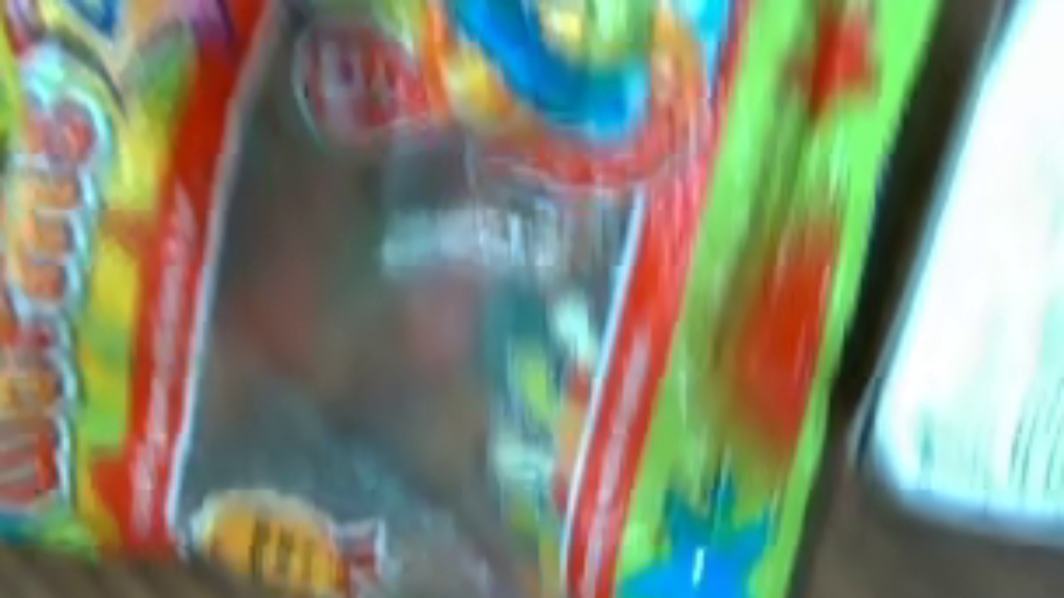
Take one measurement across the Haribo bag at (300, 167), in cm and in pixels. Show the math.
Actual span ≈ 12.3 cm
Opposite edges: (0, 90), (847, 308)
Span in the image = sqrt((847 - 0)^2 + (308 - 90)^2) = 875 px
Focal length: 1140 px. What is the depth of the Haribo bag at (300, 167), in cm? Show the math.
Depth = focal length * actual span / span in the image = 1140 * 12.3 / 875 = 16.0 cm
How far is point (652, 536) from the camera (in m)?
0.178
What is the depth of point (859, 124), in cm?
15.6
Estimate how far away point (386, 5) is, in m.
0.162
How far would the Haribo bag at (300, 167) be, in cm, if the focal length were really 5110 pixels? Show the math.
Depth = focal length * actual span / span in the image = 5110 * 12.3 / 875 = 71.8 cm
